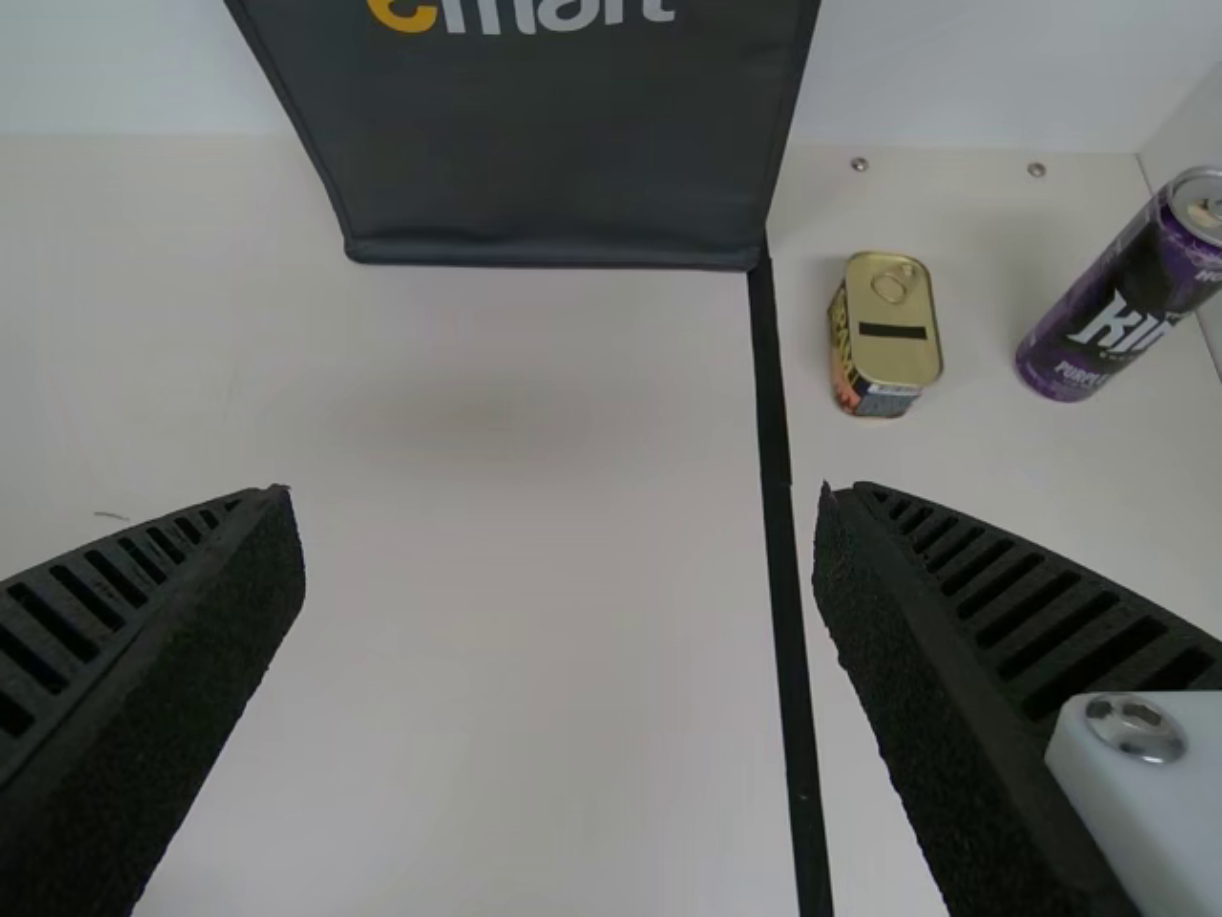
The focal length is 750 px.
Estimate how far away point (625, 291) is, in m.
0.536
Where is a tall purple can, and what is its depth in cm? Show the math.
Pixel: (1125, 297)
Edge pixels: (1101, 255), (1175, 323)
Span in the image = √((1175 − 1101)² + (323 − 255)²) = 100 px
Actual span ≈ 5.4 cm
Depth = focal length × actual span ÷ span in the image = 750 × 5.4 ÷ 100 = 40.5 cm
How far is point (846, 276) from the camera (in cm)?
48.8
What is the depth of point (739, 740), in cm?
41.0
